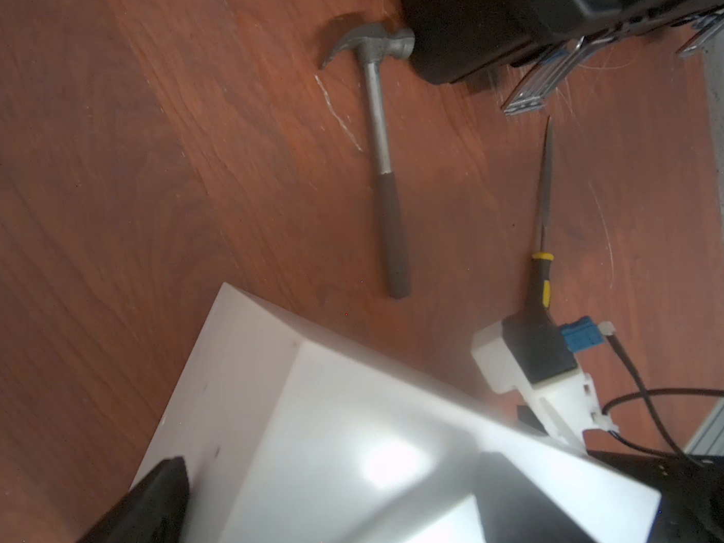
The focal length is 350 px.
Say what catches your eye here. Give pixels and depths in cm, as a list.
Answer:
- hammer [381,156]: 23.7 cm
- yellow-handled screwdriver [543,251]: 32.8 cm

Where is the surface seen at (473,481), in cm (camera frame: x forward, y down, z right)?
(9.9, 5.4, 3.1)

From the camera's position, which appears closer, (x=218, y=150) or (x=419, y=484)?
(x=419, y=484)

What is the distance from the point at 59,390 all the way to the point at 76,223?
0.080 metres

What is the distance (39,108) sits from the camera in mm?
154

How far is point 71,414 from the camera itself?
0.168 metres

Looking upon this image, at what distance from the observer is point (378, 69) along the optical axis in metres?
0.226

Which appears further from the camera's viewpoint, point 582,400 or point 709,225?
point 709,225

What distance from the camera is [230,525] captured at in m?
0.073

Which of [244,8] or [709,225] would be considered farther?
[709,225]

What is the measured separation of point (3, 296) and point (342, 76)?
8.64 inches

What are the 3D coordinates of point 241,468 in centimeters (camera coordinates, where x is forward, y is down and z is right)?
(7.7, 4.2, -2.8)

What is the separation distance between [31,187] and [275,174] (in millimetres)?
122

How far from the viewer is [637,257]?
41.0 centimetres

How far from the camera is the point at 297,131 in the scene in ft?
0.710

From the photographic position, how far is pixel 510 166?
306mm

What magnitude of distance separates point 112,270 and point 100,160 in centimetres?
5.3

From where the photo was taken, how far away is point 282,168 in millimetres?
213
